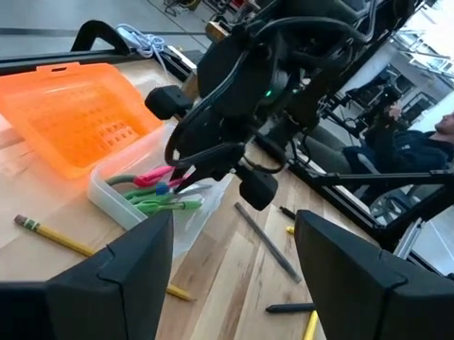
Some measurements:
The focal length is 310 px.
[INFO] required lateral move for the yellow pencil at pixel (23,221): left
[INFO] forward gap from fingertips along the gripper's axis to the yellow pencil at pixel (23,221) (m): 0.141
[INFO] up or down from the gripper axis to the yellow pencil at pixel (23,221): down
